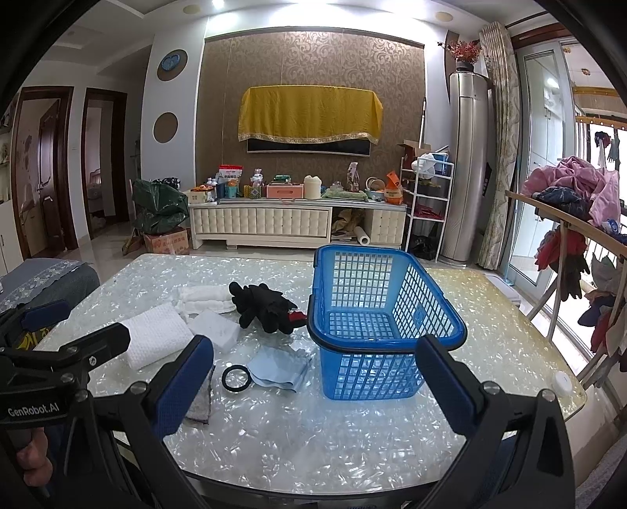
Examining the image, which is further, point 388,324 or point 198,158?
point 198,158

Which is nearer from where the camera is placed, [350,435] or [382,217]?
[350,435]

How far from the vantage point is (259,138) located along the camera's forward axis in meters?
1.697

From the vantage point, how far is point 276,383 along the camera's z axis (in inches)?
11.68

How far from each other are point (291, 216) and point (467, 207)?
1.383 m

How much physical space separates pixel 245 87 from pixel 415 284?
6.880 feet

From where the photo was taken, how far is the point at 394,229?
69.27 inches

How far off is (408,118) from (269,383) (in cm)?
213.0

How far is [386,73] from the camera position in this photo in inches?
58.50

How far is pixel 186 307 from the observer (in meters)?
0.417

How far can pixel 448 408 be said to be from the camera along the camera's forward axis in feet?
0.223

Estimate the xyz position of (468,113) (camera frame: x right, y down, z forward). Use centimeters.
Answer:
(119.7, -119.3, 129.7)

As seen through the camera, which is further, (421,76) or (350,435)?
(421,76)

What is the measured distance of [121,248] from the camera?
1.768 metres

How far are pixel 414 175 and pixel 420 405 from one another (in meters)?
1.731

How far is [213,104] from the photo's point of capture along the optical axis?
1.614 meters

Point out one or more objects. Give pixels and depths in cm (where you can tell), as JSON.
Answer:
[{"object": "black plush toy", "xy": [267, 303], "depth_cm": 39.1}, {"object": "light blue cloth", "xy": [280, 366], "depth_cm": 32.4}, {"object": "black ring", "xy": [236, 378]}, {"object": "small white lid", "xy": [563, 381]}, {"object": "white sponge block", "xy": [218, 327], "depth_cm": 36.6}, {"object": "clothes rack", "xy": [580, 219]}]

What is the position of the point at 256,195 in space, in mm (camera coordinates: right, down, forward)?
(-419, -509, 1641)
